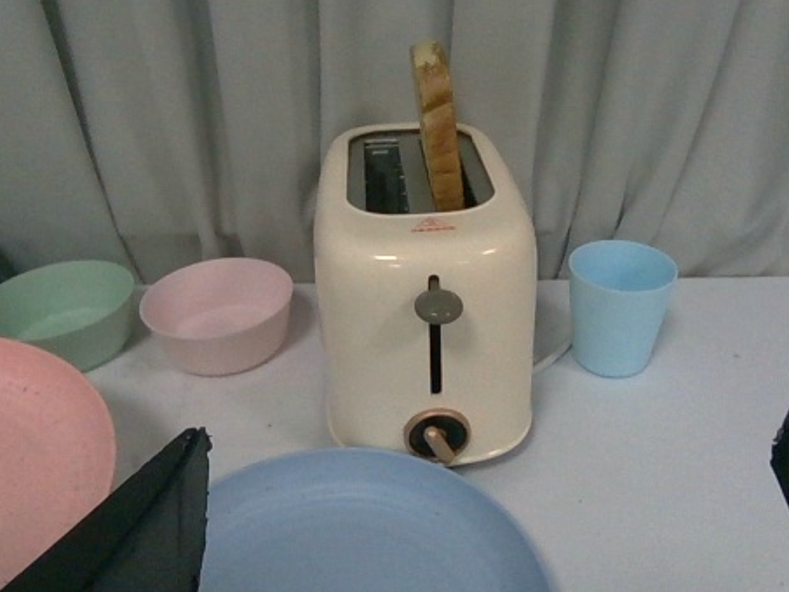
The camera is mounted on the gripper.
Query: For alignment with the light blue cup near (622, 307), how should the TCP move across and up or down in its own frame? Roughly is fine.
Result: 14 centimetres right, 19 centimetres down
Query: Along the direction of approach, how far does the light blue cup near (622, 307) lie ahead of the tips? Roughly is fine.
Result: Approximately 33 centimetres
